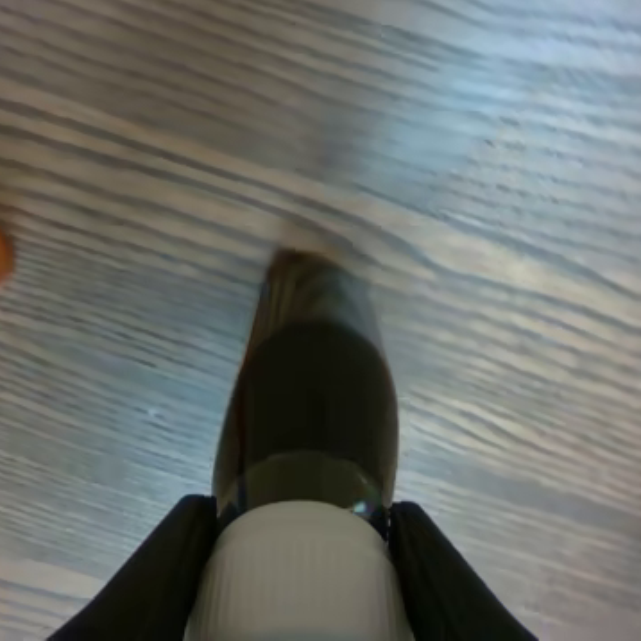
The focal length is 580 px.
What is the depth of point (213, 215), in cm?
15.9
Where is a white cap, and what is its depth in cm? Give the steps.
Position in the image: (298, 584)
Endpoints: (205, 571), (393, 571)
Size in pixels = 393 - 205 = 188 px
Actual size ≈ 2.3 cm
Distance from the camera = focal length × actual size / size in pixels = 580 × 2.3 / 188 = 7.1 cm
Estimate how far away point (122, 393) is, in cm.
18.2
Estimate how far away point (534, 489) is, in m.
0.186
